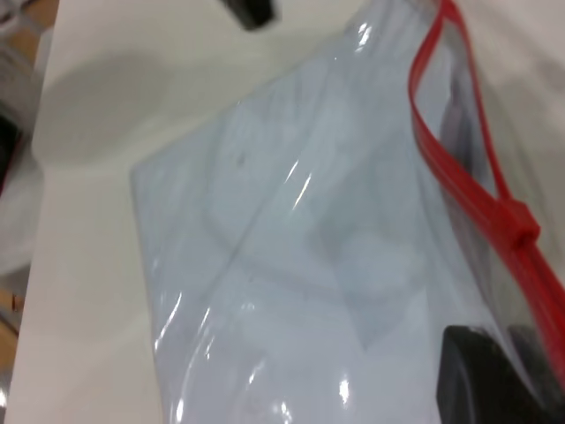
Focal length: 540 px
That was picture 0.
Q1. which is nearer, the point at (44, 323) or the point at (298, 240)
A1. point at (298, 240)

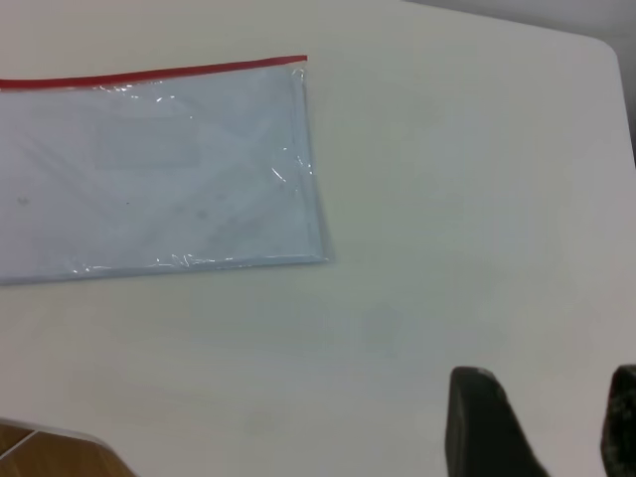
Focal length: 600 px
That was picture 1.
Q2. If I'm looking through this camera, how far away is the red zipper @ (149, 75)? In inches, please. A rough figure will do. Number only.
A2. 25

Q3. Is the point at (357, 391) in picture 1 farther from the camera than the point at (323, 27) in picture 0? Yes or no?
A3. yes

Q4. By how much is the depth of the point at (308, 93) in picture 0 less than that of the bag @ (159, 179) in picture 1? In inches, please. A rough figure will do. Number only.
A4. 9

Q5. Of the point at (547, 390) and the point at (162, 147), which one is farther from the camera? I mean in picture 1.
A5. point at (162, 147)

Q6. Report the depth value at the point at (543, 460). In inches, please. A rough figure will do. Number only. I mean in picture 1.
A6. 18

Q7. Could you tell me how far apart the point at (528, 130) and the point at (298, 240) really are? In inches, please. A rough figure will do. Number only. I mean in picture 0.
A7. 5

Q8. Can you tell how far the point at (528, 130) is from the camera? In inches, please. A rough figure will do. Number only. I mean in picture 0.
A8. 10

